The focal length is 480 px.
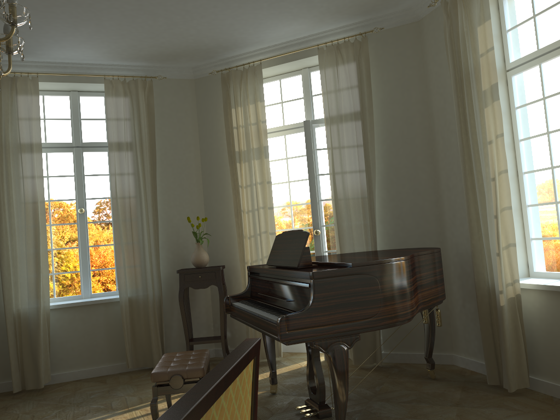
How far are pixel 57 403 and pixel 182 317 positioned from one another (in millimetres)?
1478

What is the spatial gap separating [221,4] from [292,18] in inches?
31.3

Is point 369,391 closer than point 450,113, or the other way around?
point 369,391

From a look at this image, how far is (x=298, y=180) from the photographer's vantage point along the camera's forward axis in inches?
231

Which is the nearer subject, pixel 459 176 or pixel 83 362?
pixel 459 176

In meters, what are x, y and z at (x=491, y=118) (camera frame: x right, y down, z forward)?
(1.69, -0.73, 3.86)

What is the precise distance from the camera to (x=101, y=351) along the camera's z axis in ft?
18.2

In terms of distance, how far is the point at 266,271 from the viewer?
3.94 m

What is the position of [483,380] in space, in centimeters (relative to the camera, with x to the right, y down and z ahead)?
(178, 149, 423)

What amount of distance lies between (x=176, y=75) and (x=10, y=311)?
10.8 feet

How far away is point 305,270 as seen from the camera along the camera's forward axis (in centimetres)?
323

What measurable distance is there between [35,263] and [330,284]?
359 centimetres

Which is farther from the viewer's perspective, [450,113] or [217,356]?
[217,356]

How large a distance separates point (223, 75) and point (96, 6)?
1742 millimetres

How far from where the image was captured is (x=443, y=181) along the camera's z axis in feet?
15.7

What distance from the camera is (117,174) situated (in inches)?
223

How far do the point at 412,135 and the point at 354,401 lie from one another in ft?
8.75

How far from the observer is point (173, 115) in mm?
6045

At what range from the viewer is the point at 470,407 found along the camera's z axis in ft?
11.9

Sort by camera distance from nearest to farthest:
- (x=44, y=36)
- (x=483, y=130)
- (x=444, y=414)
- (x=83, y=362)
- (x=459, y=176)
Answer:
1. (x=444, y=414)
2. (x=483, y=130)
3. (x=459, y=176)
4. (x=44, y=36)
5. (x=83, y=362)

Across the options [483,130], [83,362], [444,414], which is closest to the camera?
[444,414]

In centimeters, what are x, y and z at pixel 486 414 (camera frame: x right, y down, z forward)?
(148, 147, 347)

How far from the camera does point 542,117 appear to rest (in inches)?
159
